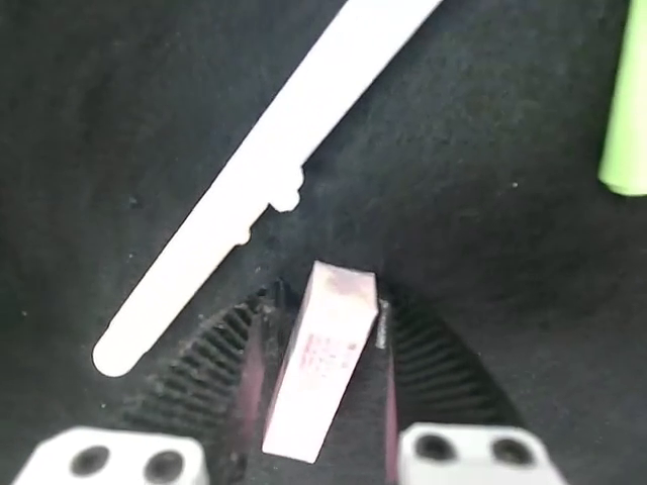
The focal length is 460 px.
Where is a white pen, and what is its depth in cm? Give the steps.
Pixel: (264, 192)
Endpoints: (230, 157), (296, 205)
Apparent size = √((296 − 230)² + (205 − 157)²) = 82 px
Physical size ≈ 1.8 cm
Depth = focal length × physical size / apparent size = 460 × 1.8 / 82 = 10.1 cm
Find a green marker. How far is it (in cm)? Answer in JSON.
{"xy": [624, 121], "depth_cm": 8.9}
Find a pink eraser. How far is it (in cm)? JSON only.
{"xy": [325, 369], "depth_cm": 11.7}
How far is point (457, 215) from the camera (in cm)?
10.7
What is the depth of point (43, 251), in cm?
12.1
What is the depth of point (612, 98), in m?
0.09
